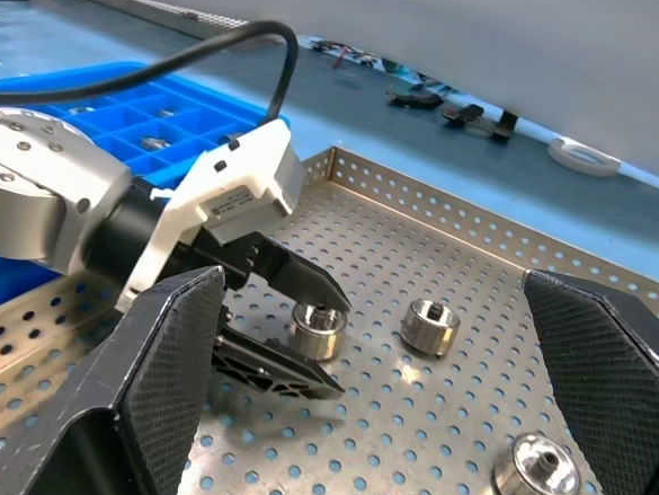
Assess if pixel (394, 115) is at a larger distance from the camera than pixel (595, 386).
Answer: yes
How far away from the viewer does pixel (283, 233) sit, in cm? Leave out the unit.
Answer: 38.5
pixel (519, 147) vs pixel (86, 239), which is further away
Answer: pixel (519, 147)
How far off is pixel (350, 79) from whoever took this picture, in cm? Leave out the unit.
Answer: 82.0
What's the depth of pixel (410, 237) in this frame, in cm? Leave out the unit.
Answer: 41.6
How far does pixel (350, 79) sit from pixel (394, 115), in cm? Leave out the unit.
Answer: 17.0
